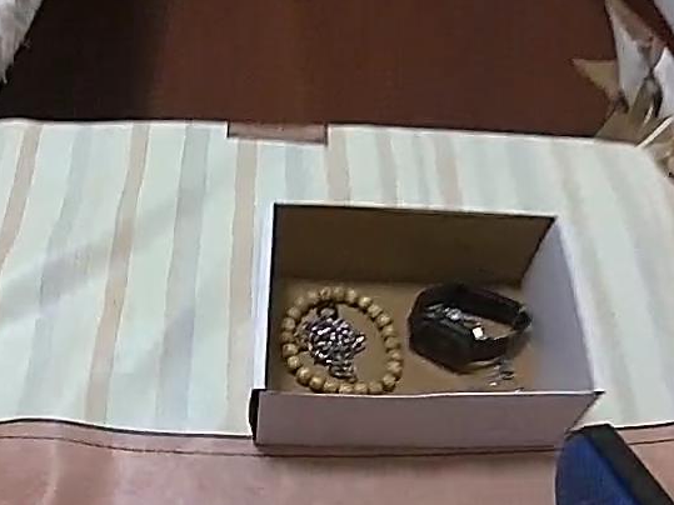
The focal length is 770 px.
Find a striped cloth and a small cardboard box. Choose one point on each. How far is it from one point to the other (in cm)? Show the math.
Striped cloth: pixel (70, 274), depth: about 48.6 cm
Small cardboard box: pixel (390, 256), depth: about 46.9 cm
Difference in the image plane: about 20.3 cm
Depth difference = 48.6 - 46.9 = 1.7 cm
Distance = sqrt(difference in the image plane^2 + depth difference^2) = sqrt(20.3^2 + 1.7^2) = 20.4 cm
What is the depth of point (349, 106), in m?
1.262
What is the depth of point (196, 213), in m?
0.521
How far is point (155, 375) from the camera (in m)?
0.442
